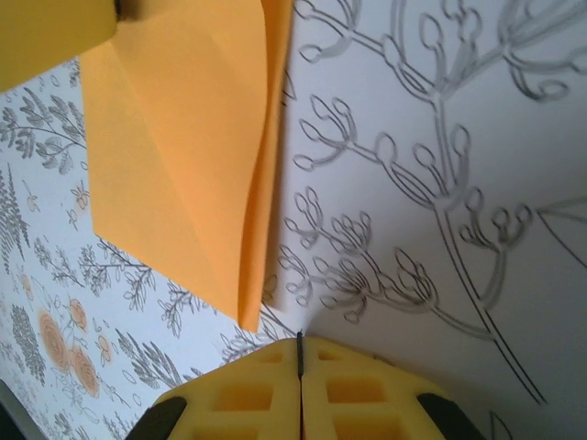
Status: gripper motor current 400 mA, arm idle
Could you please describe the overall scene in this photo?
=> A folded piece of orange paper lies on a white surface printed with line drawings of plants, some with orange-brown accents. Yellow gripper fingers with dark parts reach in from the bottom edge, and another yellow object shows in the top left corner.
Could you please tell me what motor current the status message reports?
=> The reported gripper motor current is 400 mA.
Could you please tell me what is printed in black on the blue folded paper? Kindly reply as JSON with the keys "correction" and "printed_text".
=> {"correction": "The folded paper is orange, not blue, and no black print is visible on it.", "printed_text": null}
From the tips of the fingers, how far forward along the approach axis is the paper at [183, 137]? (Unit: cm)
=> About 3.5cm.
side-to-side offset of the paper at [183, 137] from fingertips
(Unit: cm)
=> Left by 3.3cm.
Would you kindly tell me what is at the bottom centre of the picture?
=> It is a pair of yellow gripper fingers, pressed together.
